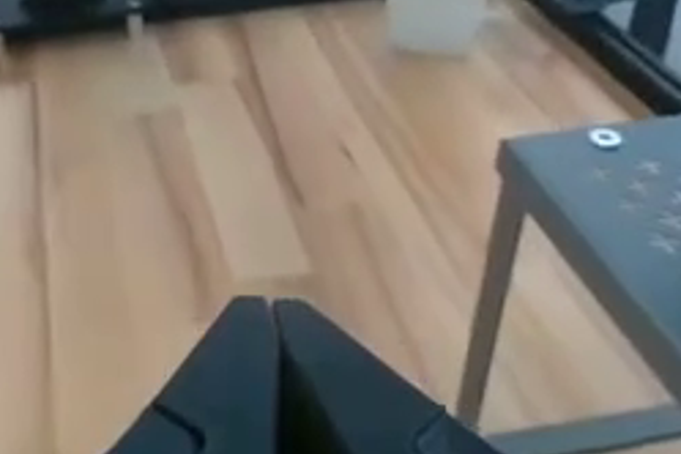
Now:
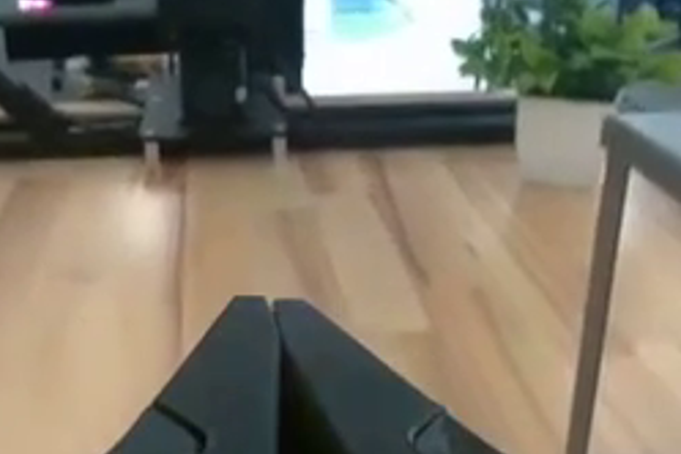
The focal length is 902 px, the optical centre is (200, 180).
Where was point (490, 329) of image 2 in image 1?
[370, 260]
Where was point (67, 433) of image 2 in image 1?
out of view
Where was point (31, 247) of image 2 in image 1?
out of view
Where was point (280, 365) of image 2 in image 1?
on the gripper
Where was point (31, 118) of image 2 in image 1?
out of view
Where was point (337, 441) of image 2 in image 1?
on the gripper
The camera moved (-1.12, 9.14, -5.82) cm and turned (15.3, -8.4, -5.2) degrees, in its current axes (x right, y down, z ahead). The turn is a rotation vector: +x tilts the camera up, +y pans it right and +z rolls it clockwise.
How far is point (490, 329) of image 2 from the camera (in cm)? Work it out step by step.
In image 1: (370, 260)
Lens distortion: small
With the camera's turn undone = (370, 260) rotated by (-15.3, 8.4, 5.2) degrees = (508, 548)
Shift in y = 548 − 329 = 219 px
Pixels from centre = 548 − 180 = 368 px
Depth = (focal length × move down − pixels from centre × move ahead) ÷ shift = (902 × 9.14 − 368 × (-5.82)) ÷ 219 = (8244.28 − (-2141.76)) ÷ 219 = 10386.04 ÷ 219 = 47.4 cm
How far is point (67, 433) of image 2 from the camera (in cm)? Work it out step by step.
In image 1: out of view, so can't triangulate
Estimated depth ≈ 40.0 cm
